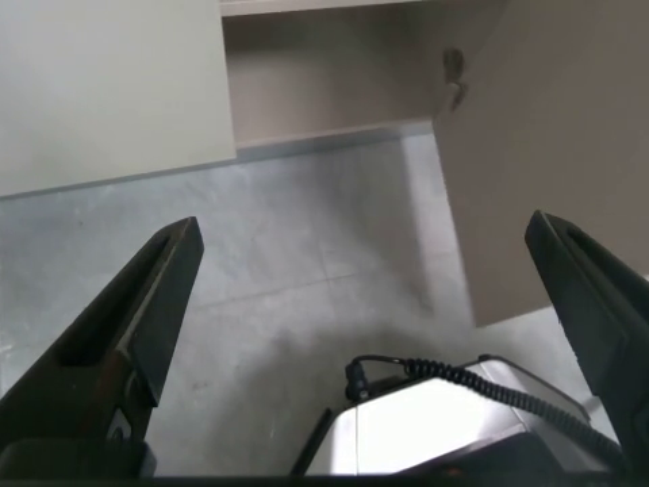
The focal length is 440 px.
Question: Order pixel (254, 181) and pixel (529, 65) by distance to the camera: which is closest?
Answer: pixel (529, 65)

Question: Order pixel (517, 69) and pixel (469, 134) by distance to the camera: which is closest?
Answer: pixel (517, 69)

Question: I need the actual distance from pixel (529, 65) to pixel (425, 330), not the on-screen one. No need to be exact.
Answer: roughly 47 cm

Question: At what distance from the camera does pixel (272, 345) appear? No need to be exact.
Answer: roughly 77 cm

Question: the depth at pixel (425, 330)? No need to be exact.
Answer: roughly 82 cm

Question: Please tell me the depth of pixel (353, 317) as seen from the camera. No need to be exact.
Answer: roughly 81 cm

